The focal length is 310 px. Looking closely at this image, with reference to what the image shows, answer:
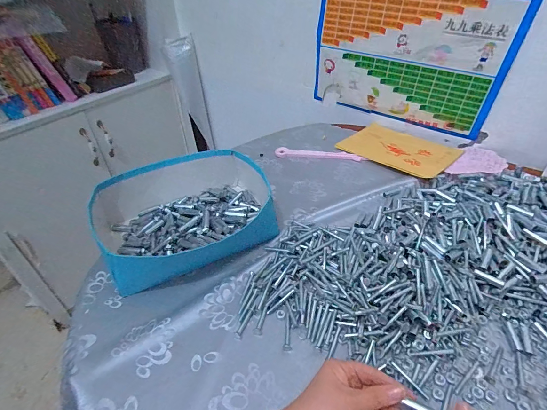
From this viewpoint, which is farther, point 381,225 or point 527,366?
point 381,225

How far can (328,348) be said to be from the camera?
0.416 metres

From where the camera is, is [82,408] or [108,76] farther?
[108,76]

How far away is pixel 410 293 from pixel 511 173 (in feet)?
1.412

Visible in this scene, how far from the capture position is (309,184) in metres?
0.712

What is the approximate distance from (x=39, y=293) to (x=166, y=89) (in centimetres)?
99.8

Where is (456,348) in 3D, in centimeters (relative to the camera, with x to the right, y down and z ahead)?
(23.9, 18.7, 40.7)

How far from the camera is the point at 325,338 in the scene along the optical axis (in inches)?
16.71

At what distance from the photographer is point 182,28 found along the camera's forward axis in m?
1.180

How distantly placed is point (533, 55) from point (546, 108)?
0.117m

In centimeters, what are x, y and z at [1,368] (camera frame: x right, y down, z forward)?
(-106.6, 64.2, 121.9)

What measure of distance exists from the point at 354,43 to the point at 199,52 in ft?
2.127

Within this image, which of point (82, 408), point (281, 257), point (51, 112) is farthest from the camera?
point (51, 112)

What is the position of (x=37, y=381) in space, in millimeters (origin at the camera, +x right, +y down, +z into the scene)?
(-794, 592, 1047)

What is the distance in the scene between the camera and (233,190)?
683 millimetres

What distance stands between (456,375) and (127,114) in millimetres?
1220

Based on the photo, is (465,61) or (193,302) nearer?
(193,302)

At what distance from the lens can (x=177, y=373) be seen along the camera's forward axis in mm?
400

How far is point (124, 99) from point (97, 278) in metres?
0.813

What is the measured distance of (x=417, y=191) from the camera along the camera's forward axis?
65.7 centimetres

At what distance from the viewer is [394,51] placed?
77.5 cm

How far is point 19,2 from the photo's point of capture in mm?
862

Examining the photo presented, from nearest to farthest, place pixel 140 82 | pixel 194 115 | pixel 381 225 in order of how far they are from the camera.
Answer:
pixel 381 225
pixel 140 82
pixel 194 115
